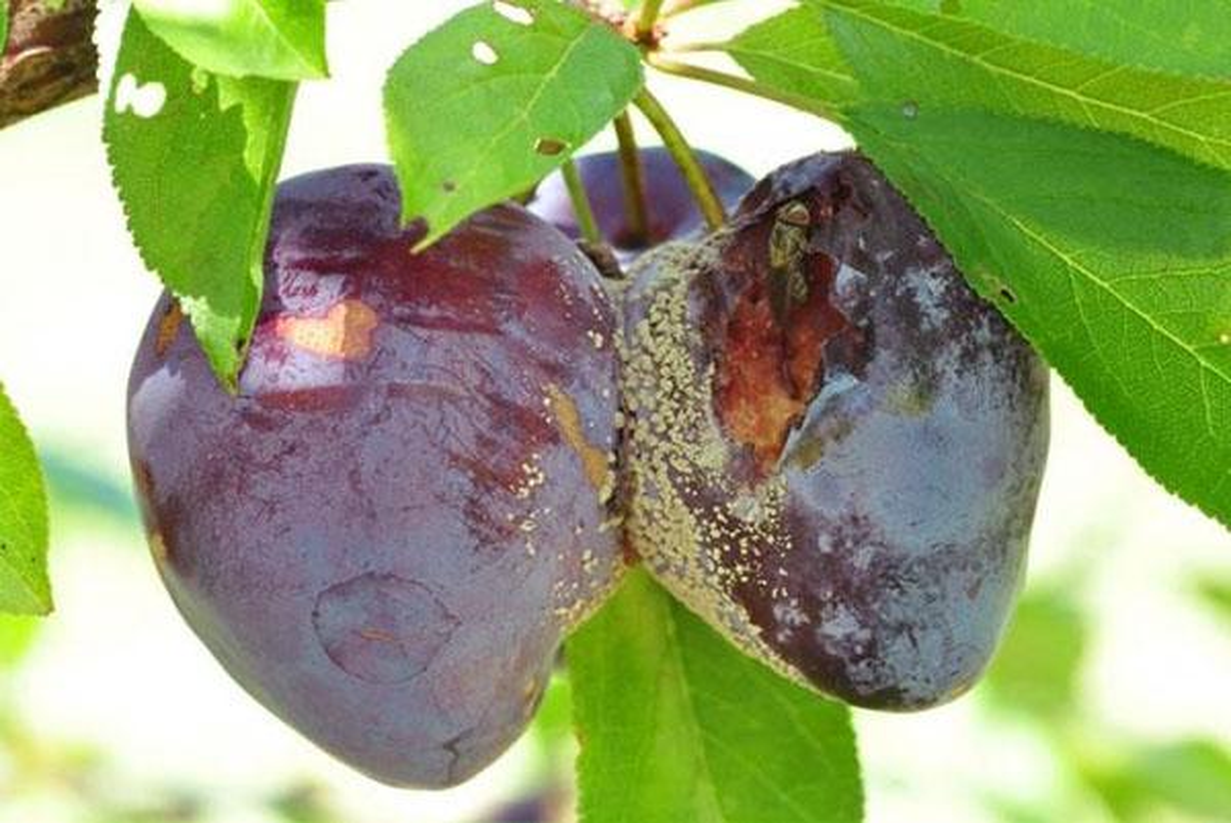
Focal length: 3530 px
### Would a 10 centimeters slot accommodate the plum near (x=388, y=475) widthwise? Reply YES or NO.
YES

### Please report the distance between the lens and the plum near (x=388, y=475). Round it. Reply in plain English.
The plum near (x=388, y=475) sits 29 centimeters from the camera.

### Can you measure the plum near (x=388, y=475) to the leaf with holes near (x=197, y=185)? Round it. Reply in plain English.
The plum near (x=388, y=475) and the leaf with holes near (x=197, y=185) are 3 centimeters apart.

